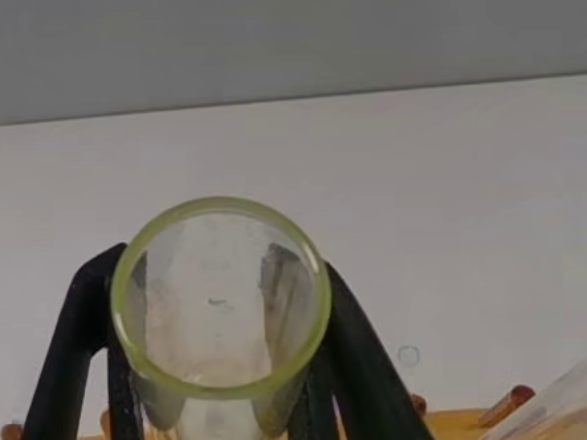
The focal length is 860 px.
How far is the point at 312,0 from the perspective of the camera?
0.355 m

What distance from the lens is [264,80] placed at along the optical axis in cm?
39.5

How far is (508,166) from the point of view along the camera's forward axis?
0.402 metres

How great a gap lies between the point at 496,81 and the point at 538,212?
0.228 ft

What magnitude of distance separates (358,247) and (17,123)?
17.0 centimetres

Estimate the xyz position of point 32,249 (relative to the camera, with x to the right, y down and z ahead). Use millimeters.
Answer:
(-116, 13, 368)

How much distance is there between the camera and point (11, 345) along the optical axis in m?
0.345

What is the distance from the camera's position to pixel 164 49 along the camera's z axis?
36.8cm

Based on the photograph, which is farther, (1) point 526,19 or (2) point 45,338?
(1) point 526,19

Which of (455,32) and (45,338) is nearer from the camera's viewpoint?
(45,338)

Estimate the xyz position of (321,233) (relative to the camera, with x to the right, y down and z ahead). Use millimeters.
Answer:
(10, 7, 379)

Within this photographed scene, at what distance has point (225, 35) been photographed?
364 mm

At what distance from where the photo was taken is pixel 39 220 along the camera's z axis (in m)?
0.375

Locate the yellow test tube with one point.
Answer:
(219, 359)

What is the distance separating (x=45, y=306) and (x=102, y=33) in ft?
0.384

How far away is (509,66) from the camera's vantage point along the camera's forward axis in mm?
412

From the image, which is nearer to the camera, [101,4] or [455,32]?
[101,4]

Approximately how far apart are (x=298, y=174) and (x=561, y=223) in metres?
0.112
